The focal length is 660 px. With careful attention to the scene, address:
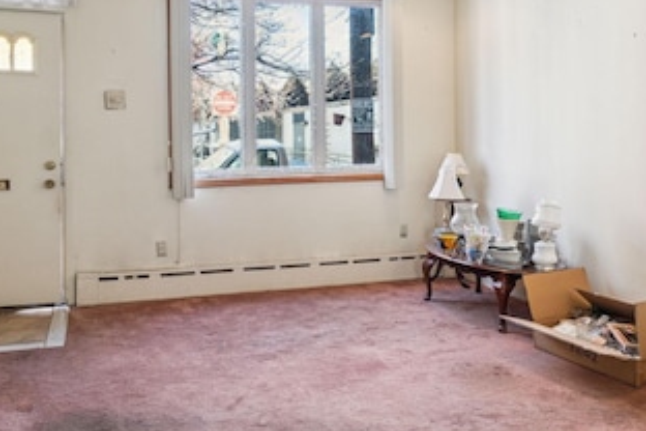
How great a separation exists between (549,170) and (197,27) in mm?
2723

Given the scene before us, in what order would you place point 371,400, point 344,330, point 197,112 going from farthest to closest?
point 197,112
point 344,330
point 371,400

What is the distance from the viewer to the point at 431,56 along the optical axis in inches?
210

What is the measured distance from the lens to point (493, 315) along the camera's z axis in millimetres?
4266

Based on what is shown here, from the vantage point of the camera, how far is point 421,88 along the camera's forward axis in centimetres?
532

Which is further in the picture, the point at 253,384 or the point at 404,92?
the point at 404,92

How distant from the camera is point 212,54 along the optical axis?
4.86 metres

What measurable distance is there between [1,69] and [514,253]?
3551 mm

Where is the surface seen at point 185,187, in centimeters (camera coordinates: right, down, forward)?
(-97, -21, 474)

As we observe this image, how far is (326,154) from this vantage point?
5.23m

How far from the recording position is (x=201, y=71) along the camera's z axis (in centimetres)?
485

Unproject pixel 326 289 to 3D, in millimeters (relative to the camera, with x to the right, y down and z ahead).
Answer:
(30, 537, 5092)

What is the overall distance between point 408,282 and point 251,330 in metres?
1.65

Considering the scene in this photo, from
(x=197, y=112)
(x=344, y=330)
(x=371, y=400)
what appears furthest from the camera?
(x=197, y=112)

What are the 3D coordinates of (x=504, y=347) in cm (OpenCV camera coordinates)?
(98, 70, 364)

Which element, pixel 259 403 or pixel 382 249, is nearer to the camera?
pixel 259 403

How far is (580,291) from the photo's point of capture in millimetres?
3621

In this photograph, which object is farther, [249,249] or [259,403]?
[249,249]

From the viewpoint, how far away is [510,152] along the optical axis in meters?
4.79

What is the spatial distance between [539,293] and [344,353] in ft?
3.54

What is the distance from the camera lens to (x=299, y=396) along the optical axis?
3026 mm

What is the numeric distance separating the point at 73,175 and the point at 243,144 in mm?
1210

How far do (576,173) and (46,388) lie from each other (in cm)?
317
